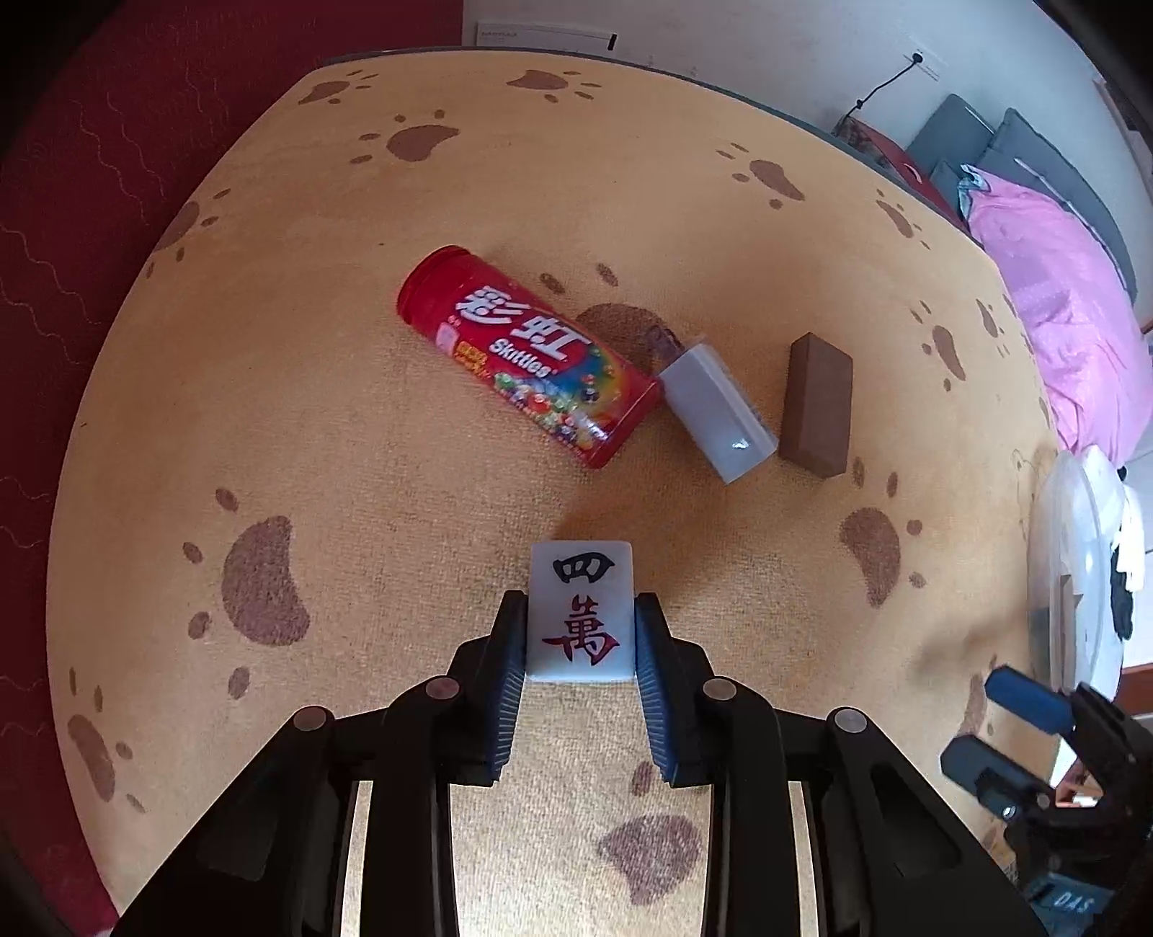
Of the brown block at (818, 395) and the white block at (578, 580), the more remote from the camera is the brown block.
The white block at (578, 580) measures 2.7 cm across.
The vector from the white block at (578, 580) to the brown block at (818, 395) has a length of 12.3 cm.
